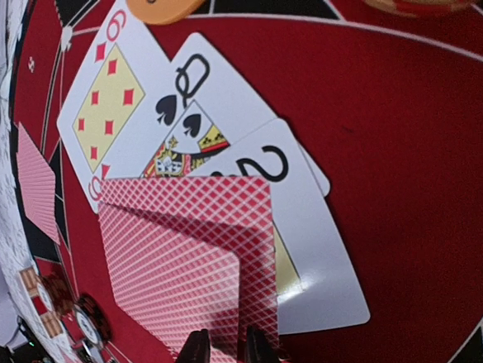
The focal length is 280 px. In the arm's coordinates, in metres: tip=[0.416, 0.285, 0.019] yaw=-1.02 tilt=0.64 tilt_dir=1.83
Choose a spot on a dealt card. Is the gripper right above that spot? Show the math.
Dealt card: pixel (318, 287)
Going straight down, the gripper lands at: (228, 339)
Offset right in the picture ≈ 0.028 m
Offset up in the picture ≈ 0.030 m
Picture right, in the arm's axes = (cos(yaw), sin(yaw)) = (cos(-1.02), sin(-1.02)) = (0.523, -0.852)
Picture up, in the arm's axes = (-sin(yaw), cos(yaw)) = (0.852, 0.523)
Move = offset right × picture right + offset up × picture up = 0.028 × (0.523, -0.852) + 0.030 × (0.852, 0.523) = (0.040, -0.008) m
New position = tip + move = (0.416, 0.285) + (0.040, -0.008) = (0.456, 0.277) m
Length of the move = √(0.040² + (-0.008)²) = 0.041 m
Lined up (within 0.02 m)? 0.041 ≥ 0.02, so no
